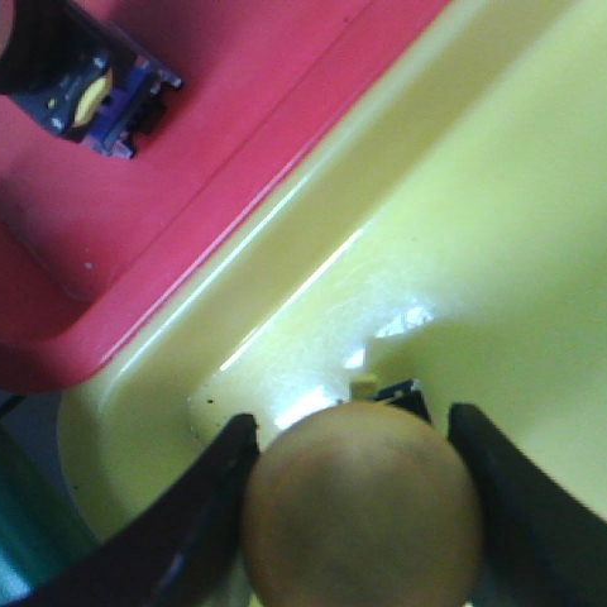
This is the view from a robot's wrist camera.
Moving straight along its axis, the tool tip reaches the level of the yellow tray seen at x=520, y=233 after 2.7 inches.
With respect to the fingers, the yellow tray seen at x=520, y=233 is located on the right.
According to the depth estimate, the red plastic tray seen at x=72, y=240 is 7.9 inches from the camera.
